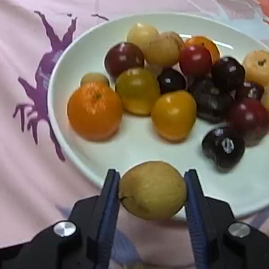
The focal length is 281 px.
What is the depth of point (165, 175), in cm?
10.9
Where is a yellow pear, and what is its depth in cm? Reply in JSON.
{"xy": [153, 190], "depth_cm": 10.4}
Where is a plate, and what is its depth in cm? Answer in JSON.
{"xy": [241, 194], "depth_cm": 21.0}
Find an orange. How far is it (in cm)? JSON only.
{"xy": [94, 111], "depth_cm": 21.4}
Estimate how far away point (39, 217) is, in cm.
18.8
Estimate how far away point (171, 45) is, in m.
0.264
